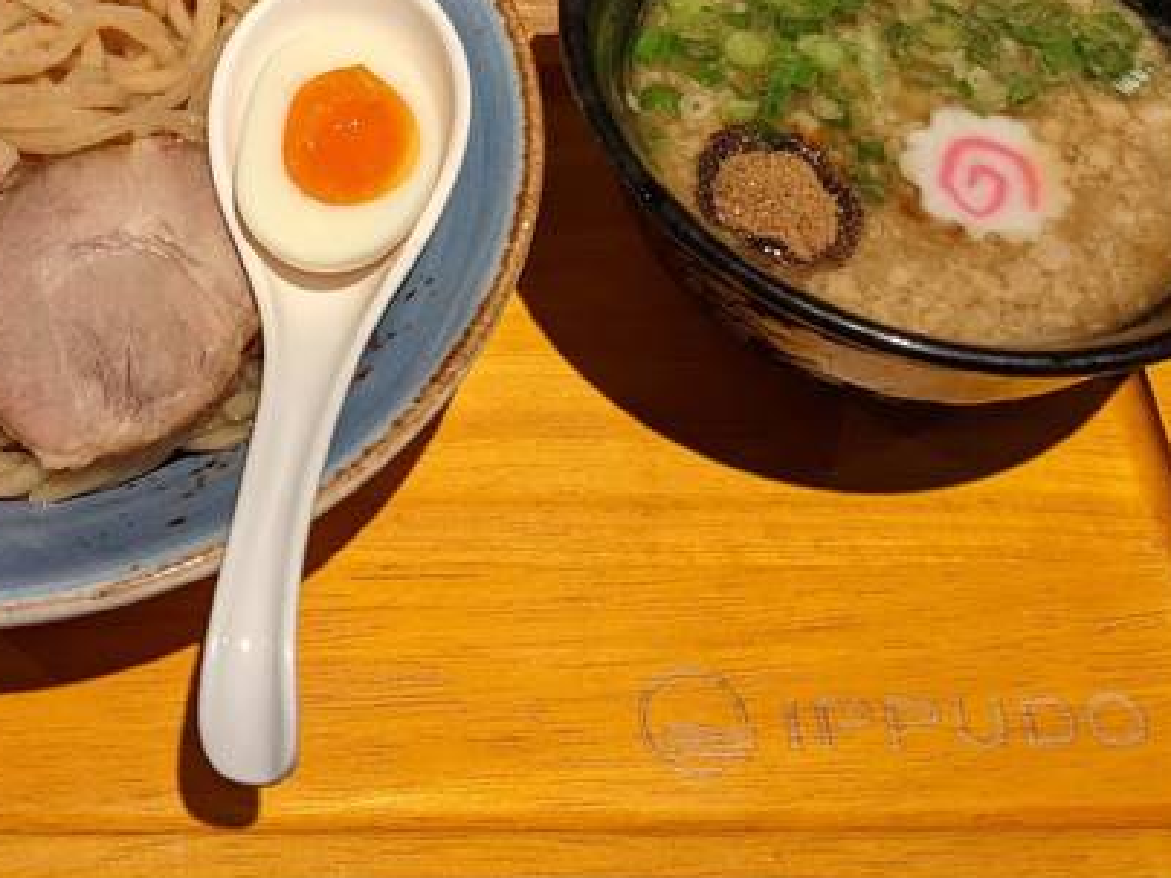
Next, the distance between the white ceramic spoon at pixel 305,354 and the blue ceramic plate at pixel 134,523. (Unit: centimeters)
4.9 centimeters
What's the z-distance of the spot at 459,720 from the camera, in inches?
14.2 inches
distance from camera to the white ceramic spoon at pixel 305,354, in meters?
0.374 meters
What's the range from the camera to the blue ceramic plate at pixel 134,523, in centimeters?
36.2 centimeters
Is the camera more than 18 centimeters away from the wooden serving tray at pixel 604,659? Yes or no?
yes
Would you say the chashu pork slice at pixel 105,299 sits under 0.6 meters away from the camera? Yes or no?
yes
